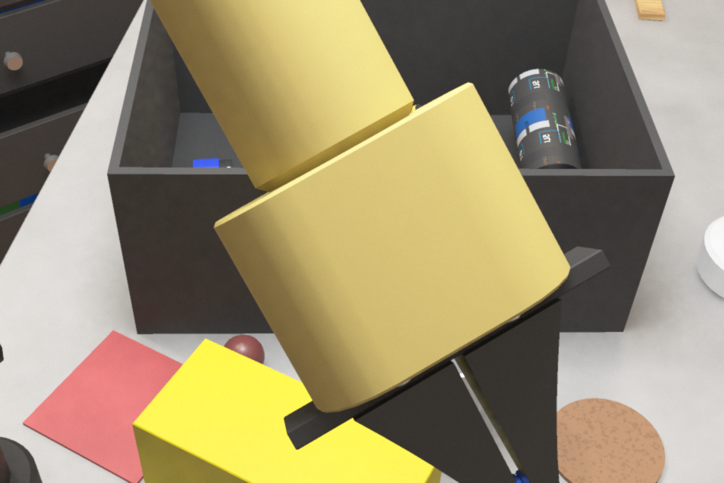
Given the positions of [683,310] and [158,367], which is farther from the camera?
[683,310]

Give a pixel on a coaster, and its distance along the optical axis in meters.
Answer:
(607, 444), 0.742 meters

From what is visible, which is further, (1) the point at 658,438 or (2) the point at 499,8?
(2) the point at 499,8

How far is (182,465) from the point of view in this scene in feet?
2.096

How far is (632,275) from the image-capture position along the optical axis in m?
0.779

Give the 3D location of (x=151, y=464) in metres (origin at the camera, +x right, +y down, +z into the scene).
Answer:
(-0.140, 0.148, 0.661)

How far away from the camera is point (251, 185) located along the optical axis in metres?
0.701

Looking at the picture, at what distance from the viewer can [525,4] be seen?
0.942m

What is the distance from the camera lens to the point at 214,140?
0.985m

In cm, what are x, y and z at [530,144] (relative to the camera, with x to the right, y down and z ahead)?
(14.9, -8.6, 88.1)

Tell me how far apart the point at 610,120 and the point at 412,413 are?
615 mm

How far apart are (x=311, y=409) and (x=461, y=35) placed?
2.401 feet

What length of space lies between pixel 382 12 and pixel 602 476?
1.547 feet

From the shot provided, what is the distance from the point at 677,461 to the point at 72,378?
463mm

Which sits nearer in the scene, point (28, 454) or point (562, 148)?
point (28, 454)

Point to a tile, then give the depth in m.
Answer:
(105,404), 0.753 m

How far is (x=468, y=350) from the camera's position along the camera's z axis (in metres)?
0.278

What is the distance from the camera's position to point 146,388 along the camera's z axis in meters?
0.765

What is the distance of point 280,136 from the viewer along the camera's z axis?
25.8 centimetres
